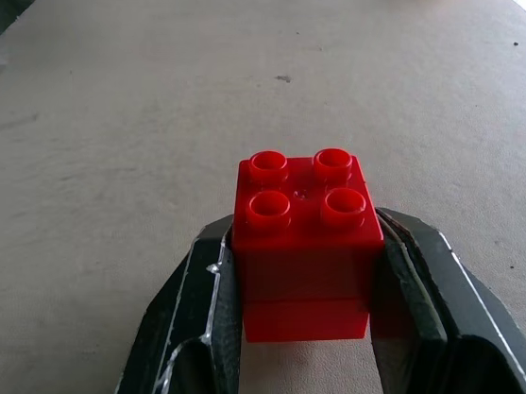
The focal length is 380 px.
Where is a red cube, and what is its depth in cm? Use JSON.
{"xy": [308, 242], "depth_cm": 7.4}
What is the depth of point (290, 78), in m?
0.190
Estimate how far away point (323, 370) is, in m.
0.095
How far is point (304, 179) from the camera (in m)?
0.088
